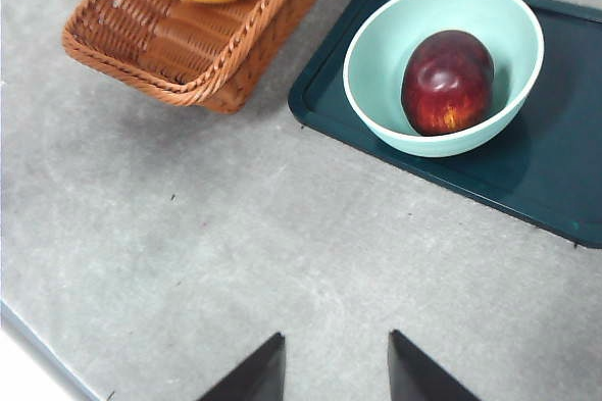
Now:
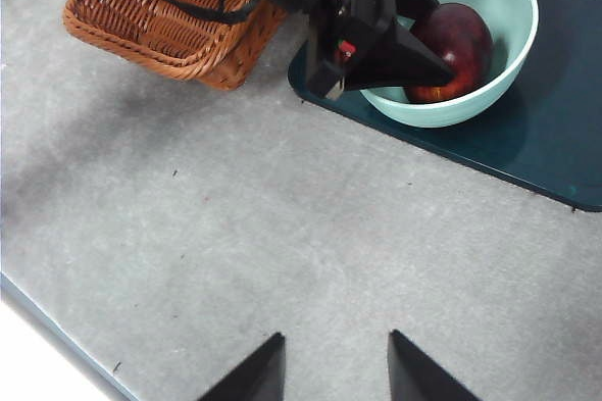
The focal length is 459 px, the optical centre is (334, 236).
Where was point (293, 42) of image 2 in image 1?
[294, 66]
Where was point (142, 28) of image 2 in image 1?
[141, 48]
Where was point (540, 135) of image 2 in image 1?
[541, 168]
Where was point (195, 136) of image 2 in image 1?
[194, 159]
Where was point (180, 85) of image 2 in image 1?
[179, 108]
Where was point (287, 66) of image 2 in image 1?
[287, 91]
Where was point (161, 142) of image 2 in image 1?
[160, 165]
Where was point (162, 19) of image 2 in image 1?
[162, 40]
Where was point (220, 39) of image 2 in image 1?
[220, 65]
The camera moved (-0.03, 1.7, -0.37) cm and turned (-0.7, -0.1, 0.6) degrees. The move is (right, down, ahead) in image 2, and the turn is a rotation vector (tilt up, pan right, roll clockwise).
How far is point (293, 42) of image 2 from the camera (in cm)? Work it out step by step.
In image 1: (294, 66)
Lens distortion: small
Corrected for the turn = (294, 66) rotated by (0.7, 0.1, -0.6) degrees = (293, 60)
Disparity in y = 60 - 42 = 18 px
Pixels from centre = 60 - 236 = -176 px
Depth = (focal length · move down - pixels from centre · move ahead) / disparity = (459 · 1.7 - (-176) · (-0.37)) / 18 = (780.3 - 65.12) / 18 = 715.18 / 18 = 39.7 cm
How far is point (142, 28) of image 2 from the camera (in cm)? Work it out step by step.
In image 1: (141, 48)
Lens distortion: small
Corrected for the turn = (141, 48) rotated by (0.7, 0.1, -0.6) degrees = (139, 44)
Disparity in y = 44 - 28 = 16 px
Pixels from centre = 44 - 236 = -192 px
Depth = (focal length · move down - pixels from centre · move ahead) / disparity = (459 · 1.7 - (-192) · (-0.37)) / 16 = (780.3 - 71.04) / 16 = 709.26 / 16 = 44.3 cm
